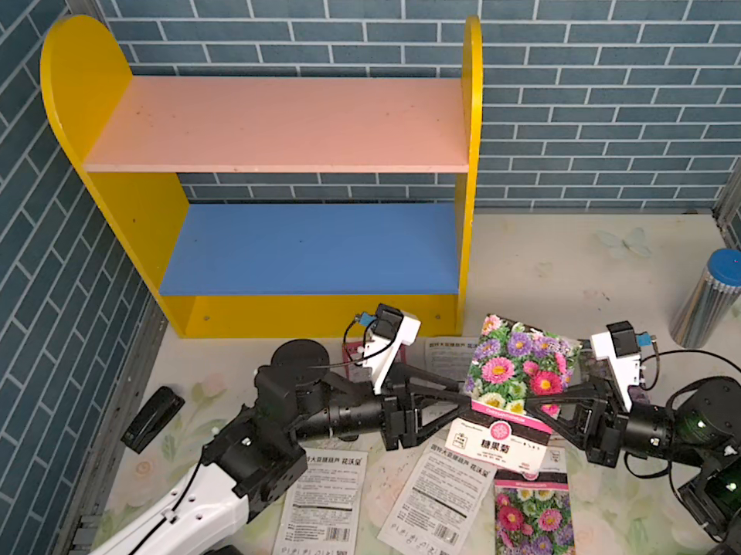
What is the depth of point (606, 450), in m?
0.599
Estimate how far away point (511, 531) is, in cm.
82.1
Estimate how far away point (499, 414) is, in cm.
65.7
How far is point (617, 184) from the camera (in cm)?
122.3
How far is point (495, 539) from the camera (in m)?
0.814
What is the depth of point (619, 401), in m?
0.620
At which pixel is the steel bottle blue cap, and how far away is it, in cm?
(715, 290), 90.1 cm
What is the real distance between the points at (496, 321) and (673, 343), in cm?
53.4
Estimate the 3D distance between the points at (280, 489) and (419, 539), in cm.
32.9
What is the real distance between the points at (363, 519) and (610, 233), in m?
0.749
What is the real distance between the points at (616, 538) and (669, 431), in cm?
29.4
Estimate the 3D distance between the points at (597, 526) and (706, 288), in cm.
40.5
